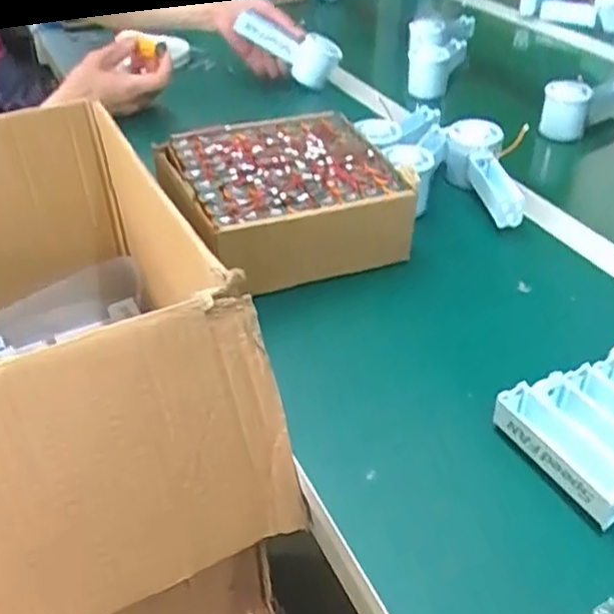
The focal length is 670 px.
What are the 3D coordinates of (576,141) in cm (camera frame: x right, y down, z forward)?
(33.3, -20.4, 83.1)

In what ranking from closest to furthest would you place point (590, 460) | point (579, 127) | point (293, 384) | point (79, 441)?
point (79, 441) < point (590, 460) < point (293, 384) < point (579, 127)

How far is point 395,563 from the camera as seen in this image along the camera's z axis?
0.85m

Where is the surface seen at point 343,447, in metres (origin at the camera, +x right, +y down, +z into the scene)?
(0.042, 0.163, 0.782)

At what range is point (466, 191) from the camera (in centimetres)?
72.2

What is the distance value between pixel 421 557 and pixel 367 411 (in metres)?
0.23

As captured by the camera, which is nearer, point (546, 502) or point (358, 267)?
point (358, 267)

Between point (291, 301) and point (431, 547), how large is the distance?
409 millimetres

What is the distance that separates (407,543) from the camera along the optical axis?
2.764 ft

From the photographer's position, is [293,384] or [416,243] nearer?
[416,243]

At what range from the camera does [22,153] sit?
0.64m

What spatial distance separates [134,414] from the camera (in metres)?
0.40

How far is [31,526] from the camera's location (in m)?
0.39

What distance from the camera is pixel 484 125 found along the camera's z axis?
67.6 centimetres

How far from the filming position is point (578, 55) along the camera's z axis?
3.787 ft

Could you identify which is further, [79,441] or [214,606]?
[214,606]

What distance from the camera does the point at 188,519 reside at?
0.44 metres

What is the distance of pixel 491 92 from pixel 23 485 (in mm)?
888

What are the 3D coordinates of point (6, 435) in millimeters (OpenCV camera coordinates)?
(-163, 69, 367)

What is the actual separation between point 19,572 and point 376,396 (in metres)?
0.42

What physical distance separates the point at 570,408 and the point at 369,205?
0.734 ft

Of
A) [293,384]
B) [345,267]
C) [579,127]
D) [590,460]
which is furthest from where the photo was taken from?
[579,127]

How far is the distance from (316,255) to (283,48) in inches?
15.85
